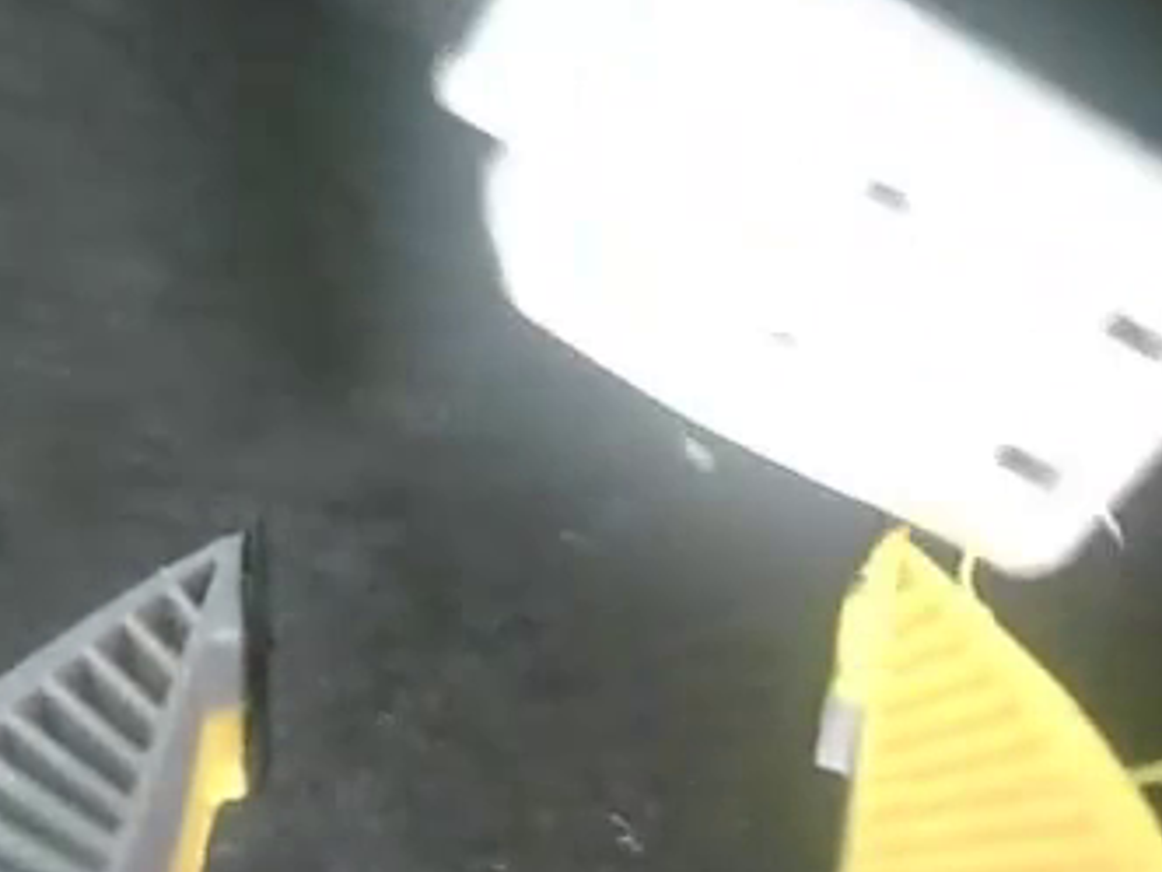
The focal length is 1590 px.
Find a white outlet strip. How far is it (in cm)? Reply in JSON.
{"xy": [838, 232], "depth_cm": 11.8}
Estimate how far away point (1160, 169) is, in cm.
11.9
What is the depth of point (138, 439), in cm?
13.5
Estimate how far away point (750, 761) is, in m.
0.156
